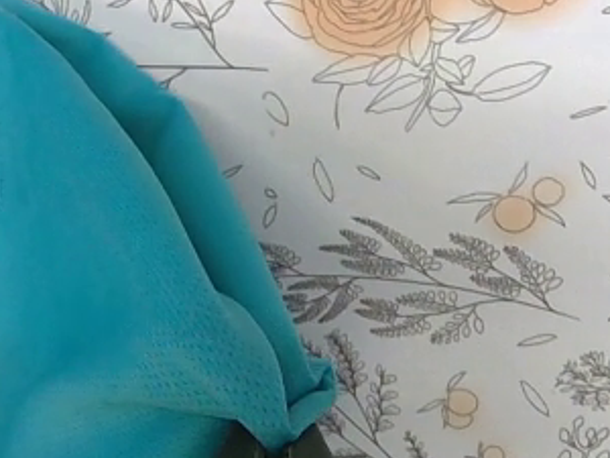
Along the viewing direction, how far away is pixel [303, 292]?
approx. 24.6 cm
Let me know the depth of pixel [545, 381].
approx. 23.8 cm
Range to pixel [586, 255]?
approx. 22.9 cm
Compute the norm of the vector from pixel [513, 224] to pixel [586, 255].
approx. 2.2 cm
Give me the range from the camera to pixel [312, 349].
approx. 24.9 cm
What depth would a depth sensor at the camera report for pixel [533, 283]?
approx. 23.3 cm
